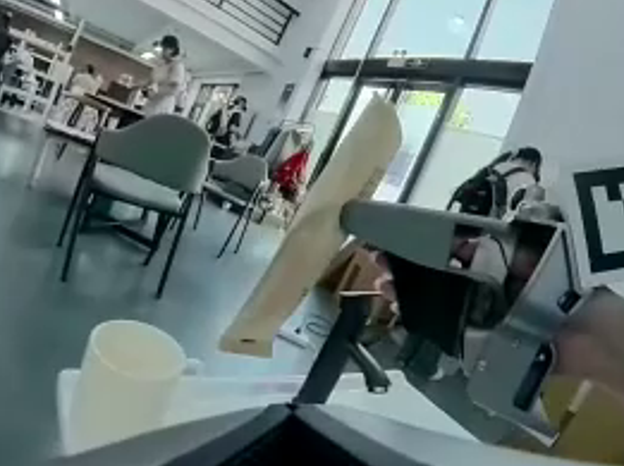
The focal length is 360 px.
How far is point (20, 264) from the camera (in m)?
1.294
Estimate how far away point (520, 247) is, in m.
0.172
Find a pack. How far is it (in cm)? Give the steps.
Position in the image: (319, 221)
Edges: (245, 355), (392, 104)
Apparent span = sqrt((392 - 245)^2 + (355 - 104)^2) = 291 px
Real span: about 19.8 cm
Distance from the camera = focal length * real span / apparent span = 360 * 19.8 / 291 = 24.5 cm
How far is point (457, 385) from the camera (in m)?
2.151
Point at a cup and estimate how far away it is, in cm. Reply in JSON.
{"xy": [130, 359], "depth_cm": 30.2}
